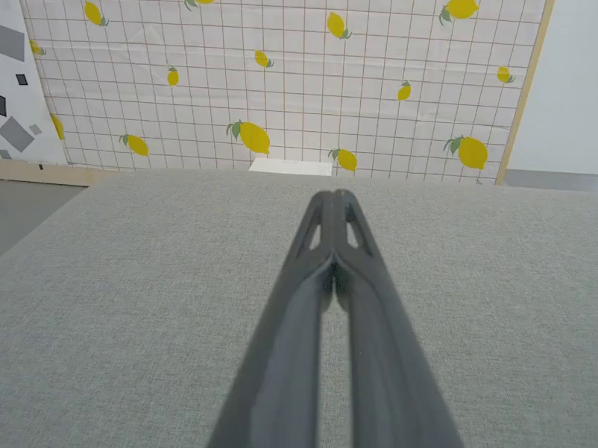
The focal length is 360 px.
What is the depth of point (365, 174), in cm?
102.1
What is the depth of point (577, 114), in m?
1.081
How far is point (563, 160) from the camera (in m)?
1.157
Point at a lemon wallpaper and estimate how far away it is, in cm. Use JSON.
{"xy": [216, 65], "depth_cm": 92.2}
